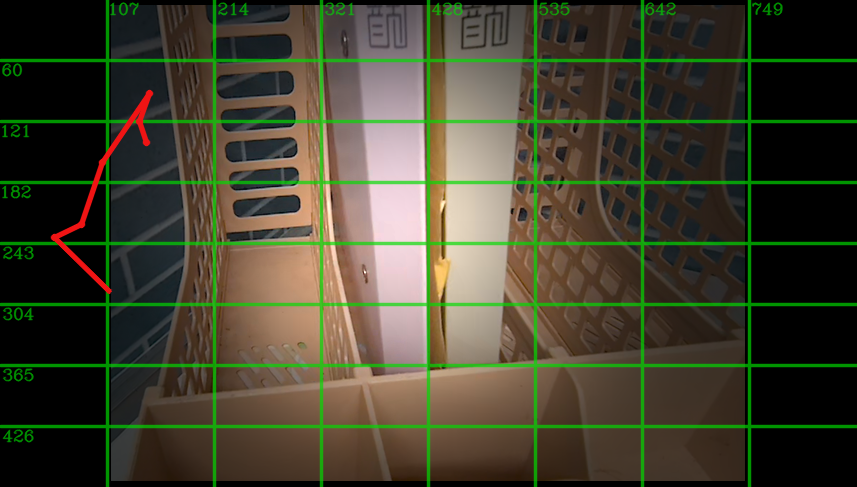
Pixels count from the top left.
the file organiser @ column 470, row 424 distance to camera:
0.20 metres.
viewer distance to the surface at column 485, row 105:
0.14 metres.
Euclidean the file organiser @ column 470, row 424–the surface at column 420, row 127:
0.12 metres.
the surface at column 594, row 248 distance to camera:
0.34 metres.
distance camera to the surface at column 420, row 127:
0.14 metres.
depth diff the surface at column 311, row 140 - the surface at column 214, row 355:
0.05 metres.
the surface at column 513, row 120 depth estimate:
0.15 metres.
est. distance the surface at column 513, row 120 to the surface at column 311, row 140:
0.23 metres.
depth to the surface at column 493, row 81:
0.14 metres.
